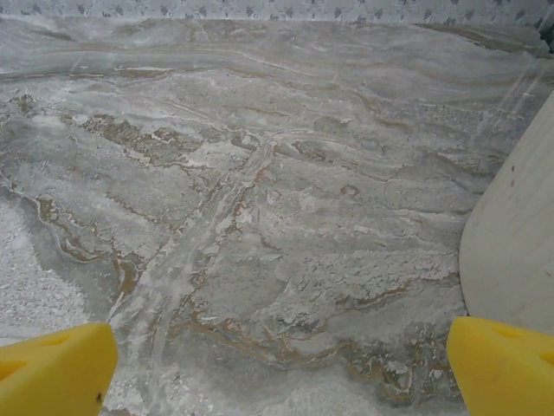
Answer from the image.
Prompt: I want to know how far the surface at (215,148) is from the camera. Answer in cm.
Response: 30.2 cm

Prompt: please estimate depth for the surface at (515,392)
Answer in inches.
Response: 2.7 in

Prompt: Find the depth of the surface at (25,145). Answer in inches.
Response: 12.2 in

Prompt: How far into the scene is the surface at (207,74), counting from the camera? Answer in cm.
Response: 36.3 cm

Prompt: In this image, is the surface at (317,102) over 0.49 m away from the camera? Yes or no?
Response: No

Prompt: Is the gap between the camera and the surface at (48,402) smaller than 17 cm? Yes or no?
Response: Yes

